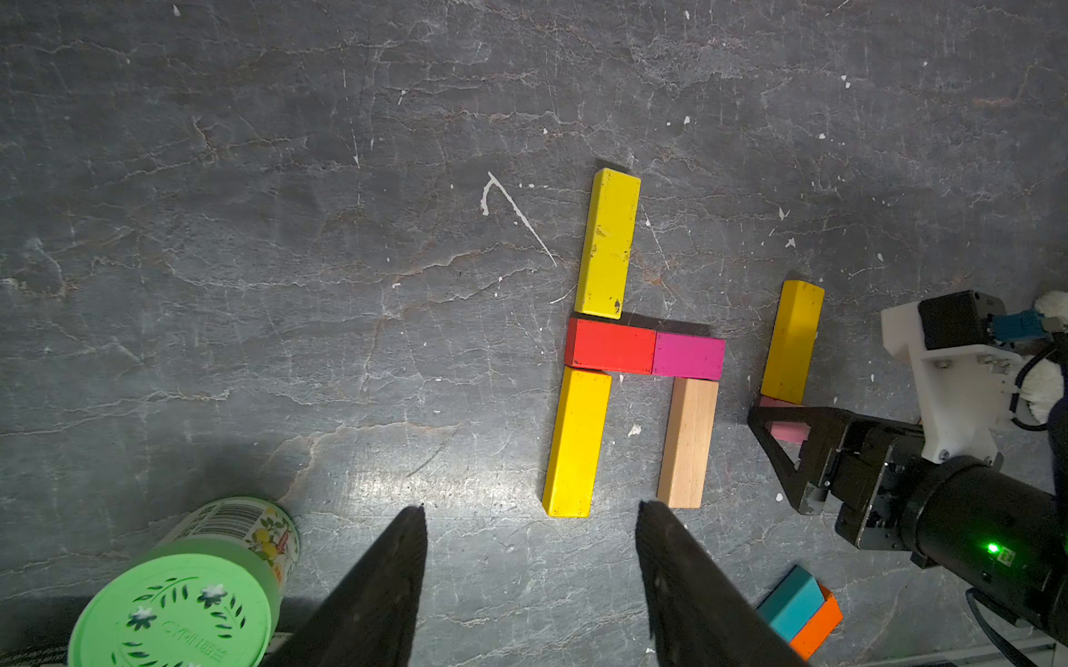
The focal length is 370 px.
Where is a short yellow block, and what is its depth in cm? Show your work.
Location: (802, 297)
Edges: (772, 337), (813, 345)
Span in the image = sqrt((813 - 772)^2 + (345 - 337)^2) = 42 px
Actual span ≈ 3.4 cm
Distance = focal length * actual span / span in the image = 370 * 3.4 / 42 = 30.0 cm
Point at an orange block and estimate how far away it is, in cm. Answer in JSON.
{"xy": [825, 621], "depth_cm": 31.9}
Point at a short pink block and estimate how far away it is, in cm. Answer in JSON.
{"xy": [687, 355], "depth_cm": 26.3}
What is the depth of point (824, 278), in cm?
32.1
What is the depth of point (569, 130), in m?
0.246
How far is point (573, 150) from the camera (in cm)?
24.7
